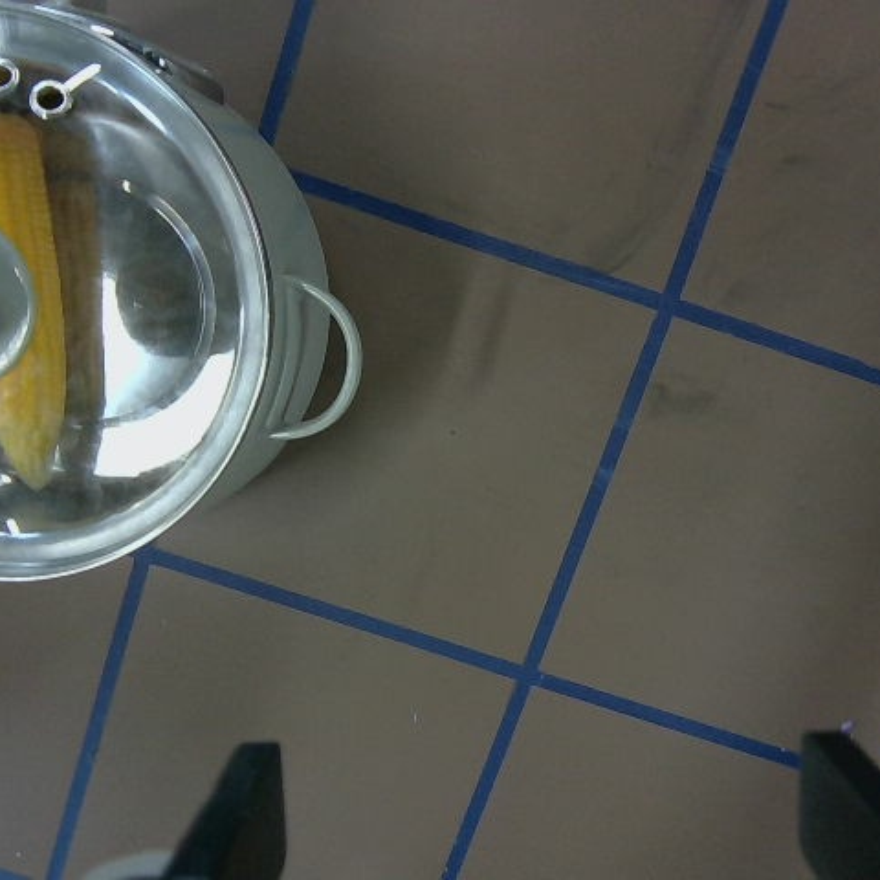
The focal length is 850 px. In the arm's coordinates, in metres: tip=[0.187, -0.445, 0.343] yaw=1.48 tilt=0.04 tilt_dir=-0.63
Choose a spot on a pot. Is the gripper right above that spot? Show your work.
Pot: at (110, 307)
Spot straight below the gripper: (504, 467)
Gap right in the picture ≈ -0.188 m
Gap up in the picture ≈ 0.095 m
Picture right, in the arm's axes = (cos(yaw), sin(yaw)) = (cos(1.48), sin(1.48)) = (0.091, 0.996)
Picture up, in the arm's axes = (-sin(yaw), cos(yaw)) = (-0.996, 0.091)
Move = gap right × picture right + gap up × picture up = -0.188 × (0.091, 0.996) + 0.095 × (-0.996, 0.091) = (-0.112, -0.179) m
New position = tip + move = (0.187, -0.445) + (-0.112, -0.179) = (0.075, -0.624) m
Length of the move = √((-0.112)² + (-0.179)²) = 0.211 m
Lined up (within 0.02 m)? 0.211 ≥ 0.02, so no
